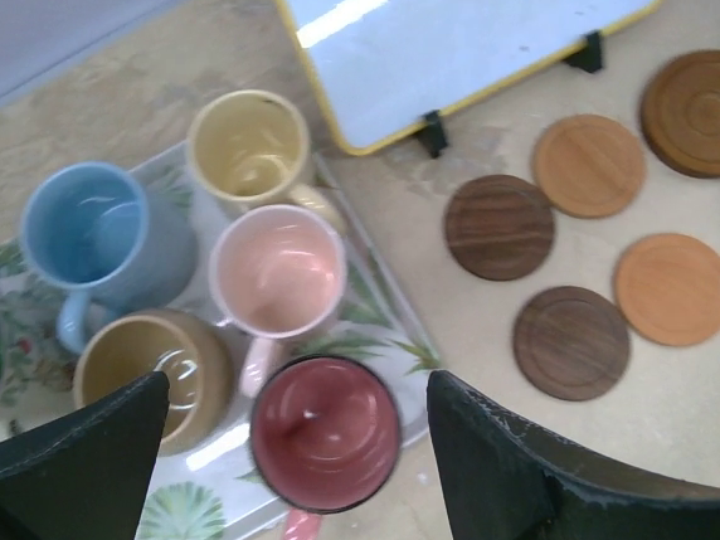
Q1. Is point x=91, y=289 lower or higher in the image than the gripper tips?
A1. higher

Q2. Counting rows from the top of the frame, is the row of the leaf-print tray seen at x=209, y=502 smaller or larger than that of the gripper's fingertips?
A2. larger

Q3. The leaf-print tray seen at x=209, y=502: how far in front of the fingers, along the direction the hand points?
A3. 0.059 meters

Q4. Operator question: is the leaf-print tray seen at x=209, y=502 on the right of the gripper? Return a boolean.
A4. false

